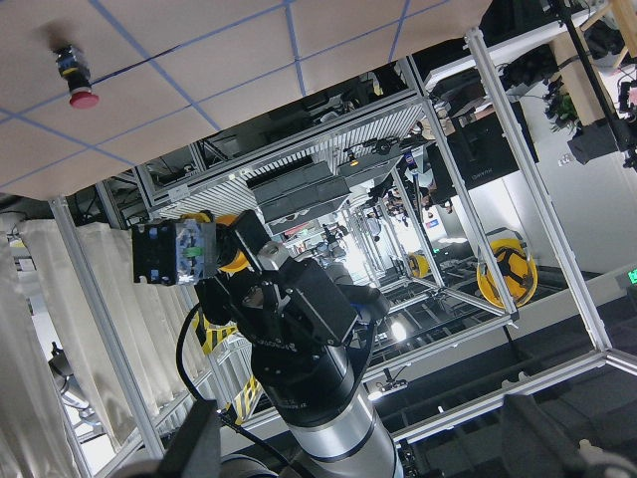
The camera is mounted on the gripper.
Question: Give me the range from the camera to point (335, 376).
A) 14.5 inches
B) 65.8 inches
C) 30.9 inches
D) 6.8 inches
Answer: A

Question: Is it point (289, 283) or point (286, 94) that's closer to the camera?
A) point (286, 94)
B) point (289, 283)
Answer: B

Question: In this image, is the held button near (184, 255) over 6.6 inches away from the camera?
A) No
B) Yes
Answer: B

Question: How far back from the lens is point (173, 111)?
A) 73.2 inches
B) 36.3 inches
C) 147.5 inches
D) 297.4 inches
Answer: B

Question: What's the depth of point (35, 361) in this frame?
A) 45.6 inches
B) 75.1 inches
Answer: B

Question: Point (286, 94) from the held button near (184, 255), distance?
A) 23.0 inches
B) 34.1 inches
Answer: B

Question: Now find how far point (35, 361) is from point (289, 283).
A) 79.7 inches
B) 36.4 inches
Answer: A

